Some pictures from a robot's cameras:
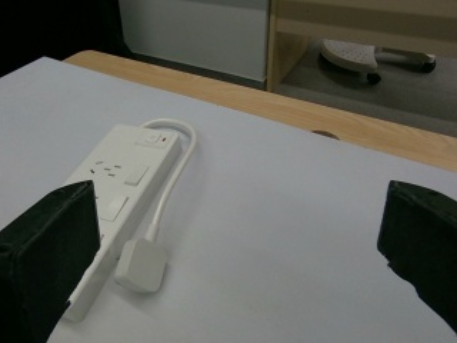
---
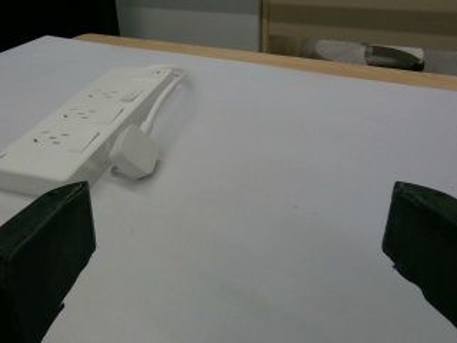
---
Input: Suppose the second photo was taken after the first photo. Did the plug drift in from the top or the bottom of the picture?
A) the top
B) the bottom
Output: B
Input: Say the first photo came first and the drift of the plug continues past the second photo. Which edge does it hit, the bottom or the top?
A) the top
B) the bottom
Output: A
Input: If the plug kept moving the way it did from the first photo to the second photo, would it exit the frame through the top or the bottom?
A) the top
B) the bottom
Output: A
